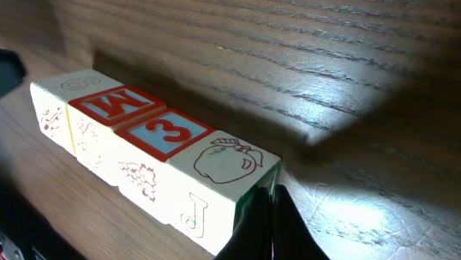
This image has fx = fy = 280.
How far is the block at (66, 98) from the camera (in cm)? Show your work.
Actual span ≈ 3.7 cm
Edges: (43, 133), (86, 69)
Apparent span = √((86 − 43)² + (133 − 69)²) = 77 px
Depth = focal length × actual span ÷ apparent span = 280 × 3.7 ÷ 77 = 13.5 cm
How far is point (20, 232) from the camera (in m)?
0.304
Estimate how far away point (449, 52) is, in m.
0.067
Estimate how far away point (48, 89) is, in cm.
12.4
